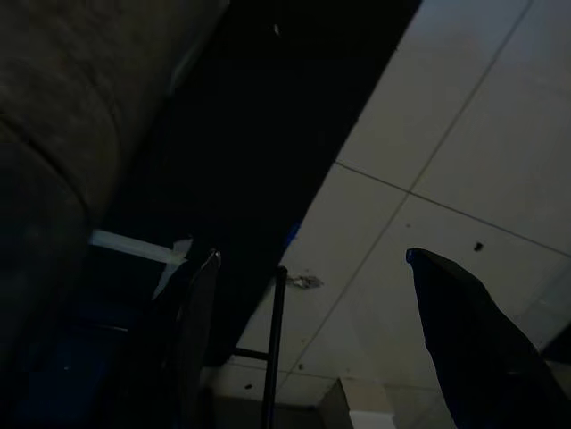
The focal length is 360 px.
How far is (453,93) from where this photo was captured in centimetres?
73.4

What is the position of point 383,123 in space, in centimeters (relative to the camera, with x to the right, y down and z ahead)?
(19.7, -17.4, 73.4)

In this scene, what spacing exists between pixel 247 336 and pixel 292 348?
0.470ft

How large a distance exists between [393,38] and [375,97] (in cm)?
10.5

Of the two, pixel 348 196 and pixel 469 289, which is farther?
pixel 348 196

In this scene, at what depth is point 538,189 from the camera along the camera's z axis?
906 millimetres

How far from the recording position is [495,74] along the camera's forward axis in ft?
2.404

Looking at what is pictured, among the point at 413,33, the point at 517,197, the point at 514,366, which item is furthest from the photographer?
the point at 517,197

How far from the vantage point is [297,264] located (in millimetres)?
866

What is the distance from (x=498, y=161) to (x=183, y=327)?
931 millimetres

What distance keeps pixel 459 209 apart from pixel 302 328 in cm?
50.4

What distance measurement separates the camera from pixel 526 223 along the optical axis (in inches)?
37.78

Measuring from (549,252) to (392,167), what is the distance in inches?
24.46

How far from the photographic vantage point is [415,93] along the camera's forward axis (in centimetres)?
71.3

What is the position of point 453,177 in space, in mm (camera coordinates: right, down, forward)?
(388, -75, 836)

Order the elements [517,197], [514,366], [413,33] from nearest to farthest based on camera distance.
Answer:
[514,366], [413,33], [517,197]

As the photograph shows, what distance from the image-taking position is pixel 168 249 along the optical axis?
29.68 inches

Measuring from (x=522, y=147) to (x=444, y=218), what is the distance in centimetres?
23.4

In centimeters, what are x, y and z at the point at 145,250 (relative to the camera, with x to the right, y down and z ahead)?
(-28.5, 8.3, 73.7)

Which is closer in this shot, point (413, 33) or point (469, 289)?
point (469, 289)

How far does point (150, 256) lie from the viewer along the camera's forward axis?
2.451ft

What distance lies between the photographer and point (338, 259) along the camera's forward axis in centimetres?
88.6
